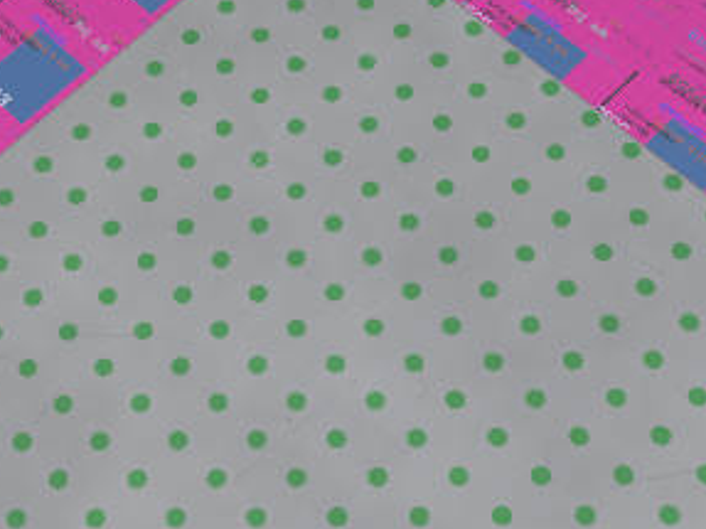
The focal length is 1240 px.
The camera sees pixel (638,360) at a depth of 464 mm.
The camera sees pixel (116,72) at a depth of 516 mm.
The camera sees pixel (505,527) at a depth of 437 mm.
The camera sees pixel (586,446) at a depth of 450 mm.
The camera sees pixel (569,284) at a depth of 477 mm.
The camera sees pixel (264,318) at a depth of 470 mm.
